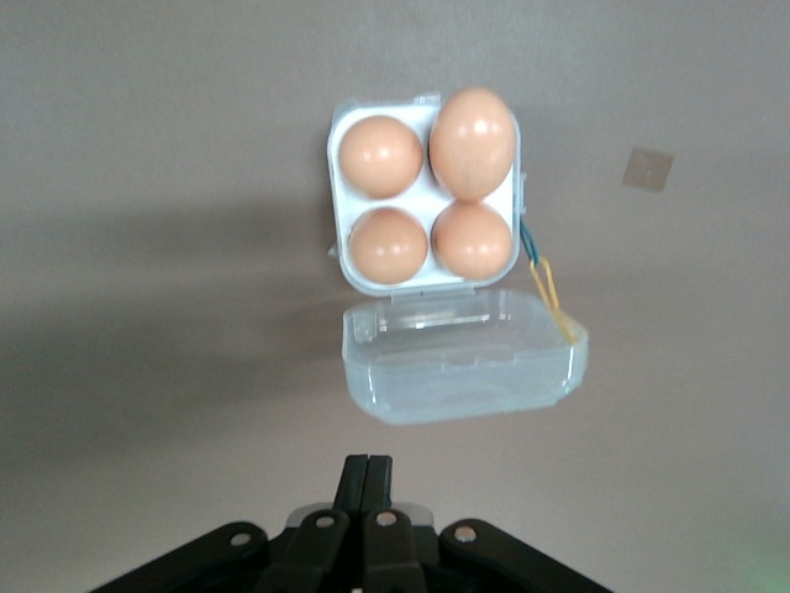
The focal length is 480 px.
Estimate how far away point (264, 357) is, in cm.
31.3
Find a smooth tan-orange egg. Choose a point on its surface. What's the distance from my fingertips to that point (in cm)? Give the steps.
Where the fingertips would meet: pixel (368, 482), depth: about 16.4 cm
Smooth tan-orange egg: pixel (473, 241), depth: about 24.6 cm
Ahead = object depth - fingertip depth = 24.6 - 16.4 = 8.2 cm
Right of the fingertips: about 4.9 cm
Down from the fingertips: about -9.3 cm
Distance = sqrt(ahead^2 + right^2 + down^2) = sqrt(8.2^2 + 4.9^2 + (-9.3)^2) = 13.3 cm
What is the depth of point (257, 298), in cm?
29.9
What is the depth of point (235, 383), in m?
0.317
